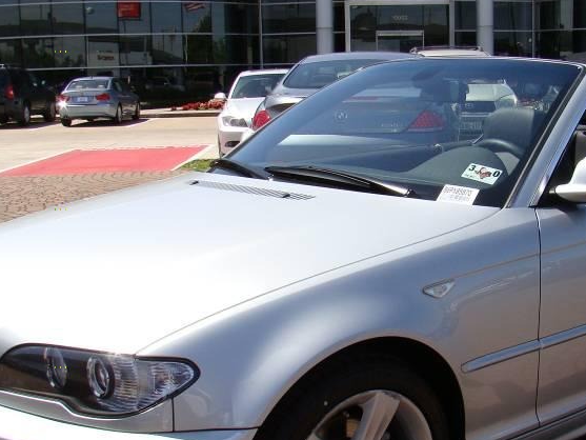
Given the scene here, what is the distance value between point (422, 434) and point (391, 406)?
7.0 inches

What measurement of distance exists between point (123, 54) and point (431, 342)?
3686cm

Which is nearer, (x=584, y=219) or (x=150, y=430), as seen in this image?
(x=150, y=430)

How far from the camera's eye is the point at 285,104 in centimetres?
1200

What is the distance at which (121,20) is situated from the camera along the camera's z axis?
3794 cm

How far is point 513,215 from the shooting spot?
3061mm

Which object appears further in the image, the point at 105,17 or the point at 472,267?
the point at 105,17

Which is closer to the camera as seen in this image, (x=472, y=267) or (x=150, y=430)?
(x=150, y=430)

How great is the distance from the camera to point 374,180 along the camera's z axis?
3365 mm

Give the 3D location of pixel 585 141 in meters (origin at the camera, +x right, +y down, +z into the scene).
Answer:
(1.51, -0.41, 4.66)

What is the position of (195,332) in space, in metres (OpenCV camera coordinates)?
(-0.25, 0.29, 2.40)

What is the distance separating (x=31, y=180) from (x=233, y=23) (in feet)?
84.8

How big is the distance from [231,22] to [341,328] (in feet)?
123

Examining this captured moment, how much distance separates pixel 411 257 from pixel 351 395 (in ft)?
1.51

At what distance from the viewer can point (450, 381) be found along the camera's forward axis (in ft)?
9.29

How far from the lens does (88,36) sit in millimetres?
38112

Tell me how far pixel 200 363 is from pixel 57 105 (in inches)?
1252

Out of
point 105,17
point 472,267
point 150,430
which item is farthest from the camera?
point 105,17

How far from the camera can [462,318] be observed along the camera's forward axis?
2.79 meters

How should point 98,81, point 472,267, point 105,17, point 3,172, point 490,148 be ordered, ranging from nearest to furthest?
point 472,267, point 490,148, point 3,172, point 98,81, point 105,17

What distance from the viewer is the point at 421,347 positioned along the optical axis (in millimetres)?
2742

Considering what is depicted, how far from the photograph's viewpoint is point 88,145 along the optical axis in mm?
21361

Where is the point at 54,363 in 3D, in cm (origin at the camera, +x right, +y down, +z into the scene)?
(-62, 38, 249)
